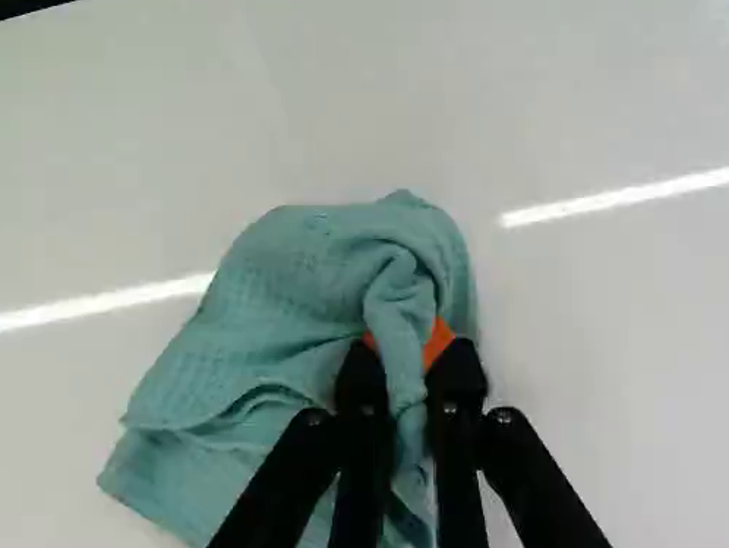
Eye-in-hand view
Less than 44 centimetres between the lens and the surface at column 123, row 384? yes
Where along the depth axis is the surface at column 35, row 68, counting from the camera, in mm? 319 millimetres
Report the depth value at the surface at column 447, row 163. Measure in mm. 240 millimetres
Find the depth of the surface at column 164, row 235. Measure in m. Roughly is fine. 0.25 metres
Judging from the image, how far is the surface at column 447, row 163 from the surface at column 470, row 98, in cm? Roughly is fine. 6 centimetres
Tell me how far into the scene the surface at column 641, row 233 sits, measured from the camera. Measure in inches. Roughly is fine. 8 inches
